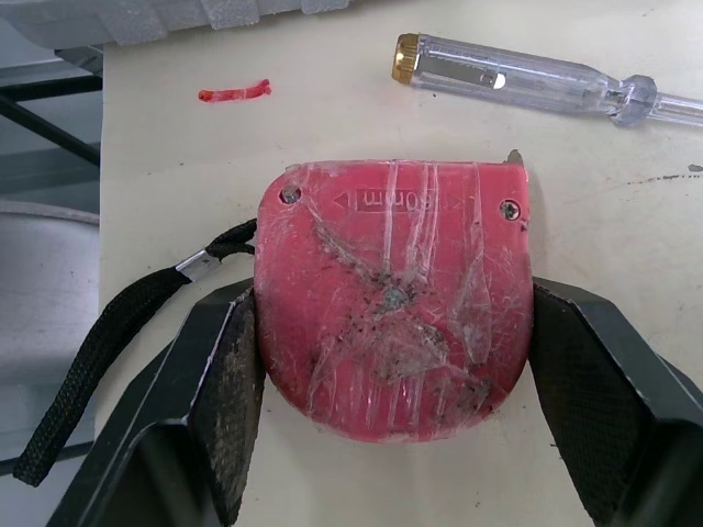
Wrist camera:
The front-to-back separation from the red tape measure at 392,331 back to the surface at 653,334 is 2.9 centimeters.
Compared with the surface at 458,396, the surface at 250,80 is farther from the lens by 5.1 centimeters.
Relative to the camera, the surface at 466,318 sits at a depth of 8.4 centimeters.
The surface at 209,108 sits 13.1 centimeters from the camera.
By my estimate, the surface at 308,377 is 8.4 centimeters from the camera.
